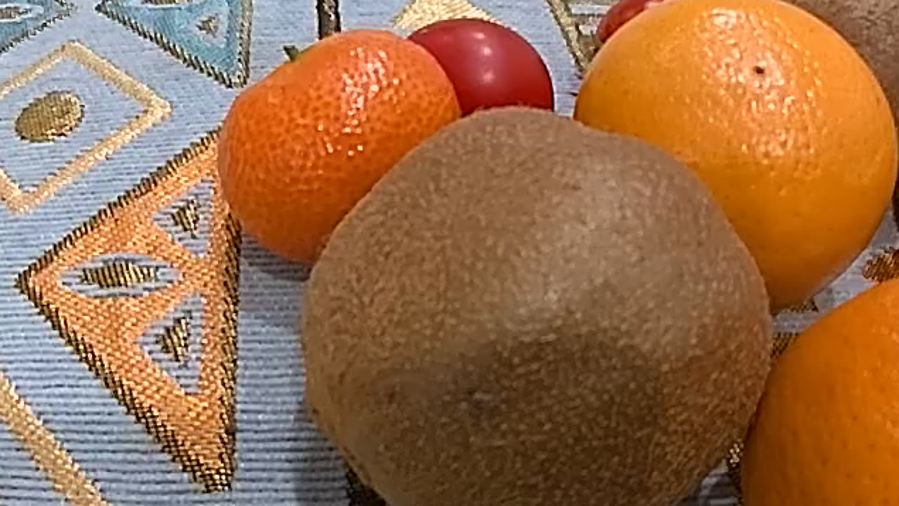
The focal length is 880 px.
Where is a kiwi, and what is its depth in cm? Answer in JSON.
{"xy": [533, 328], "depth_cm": 9.1}
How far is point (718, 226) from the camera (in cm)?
9.7
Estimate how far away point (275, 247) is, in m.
0.144
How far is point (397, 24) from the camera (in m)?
0.205
